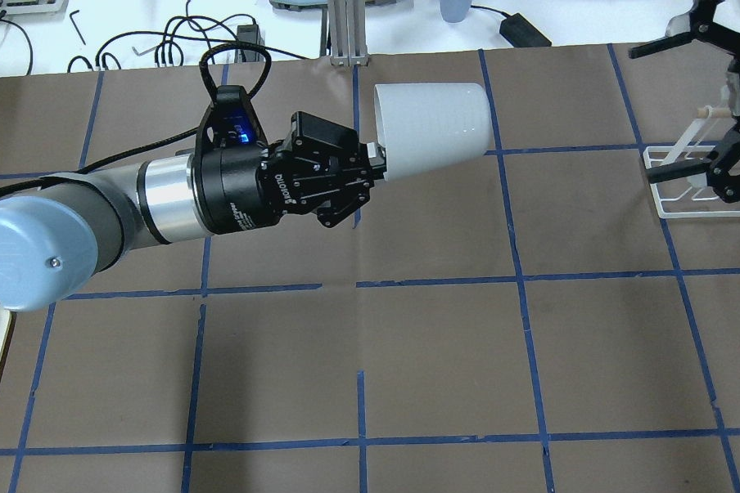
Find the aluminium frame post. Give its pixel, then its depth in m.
(348, 32), 0.997 m
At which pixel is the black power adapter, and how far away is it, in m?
(518, 30), 1.155 m
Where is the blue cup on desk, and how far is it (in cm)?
(453, 11), 117.9 cm
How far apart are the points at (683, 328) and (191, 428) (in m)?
0.72
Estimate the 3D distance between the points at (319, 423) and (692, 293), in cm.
58.1
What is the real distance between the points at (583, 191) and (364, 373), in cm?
47.0
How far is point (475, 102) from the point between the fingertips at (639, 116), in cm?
12.4
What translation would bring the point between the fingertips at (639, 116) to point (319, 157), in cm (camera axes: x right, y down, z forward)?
-24.2, 1.8, 5.2
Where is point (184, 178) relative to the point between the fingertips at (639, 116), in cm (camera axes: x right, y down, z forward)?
-35.5, 3.7, 5.0
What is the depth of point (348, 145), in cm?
46.2
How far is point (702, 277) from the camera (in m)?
0.86
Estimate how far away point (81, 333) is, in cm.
87.3
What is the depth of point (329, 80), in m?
1.05
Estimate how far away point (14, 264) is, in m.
0.38
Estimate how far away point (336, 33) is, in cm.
99.8
